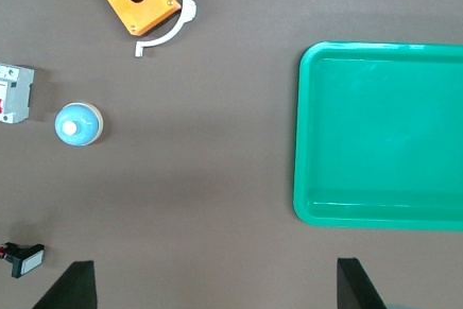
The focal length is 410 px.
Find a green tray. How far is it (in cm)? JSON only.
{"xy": [416, 134], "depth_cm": 59.8}
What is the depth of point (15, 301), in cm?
65.5
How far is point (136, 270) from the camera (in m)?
0.642
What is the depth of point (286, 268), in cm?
63.5
